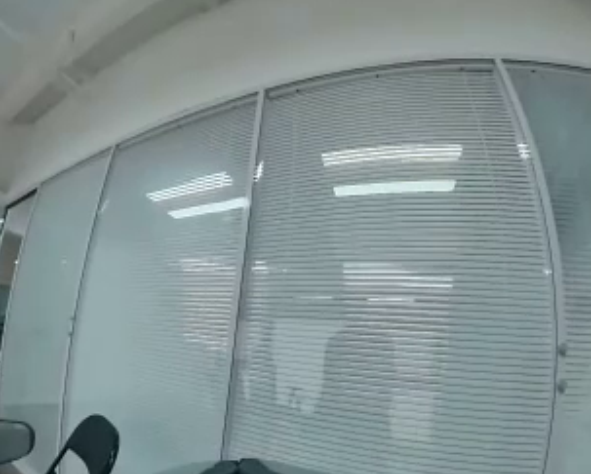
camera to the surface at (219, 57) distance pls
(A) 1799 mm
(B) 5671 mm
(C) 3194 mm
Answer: (A) 1799 mm
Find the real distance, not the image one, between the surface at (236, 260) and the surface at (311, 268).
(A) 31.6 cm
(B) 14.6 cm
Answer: (A) 31.6 cm
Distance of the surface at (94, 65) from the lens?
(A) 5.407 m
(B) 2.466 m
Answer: (B) 2.466 m
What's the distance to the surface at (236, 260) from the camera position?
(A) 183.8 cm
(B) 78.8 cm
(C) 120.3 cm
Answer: (C) 120.3 cm
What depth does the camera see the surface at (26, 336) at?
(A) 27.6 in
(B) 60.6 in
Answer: (B) 60.6 in
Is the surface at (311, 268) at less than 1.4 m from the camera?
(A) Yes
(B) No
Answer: (A) Yes
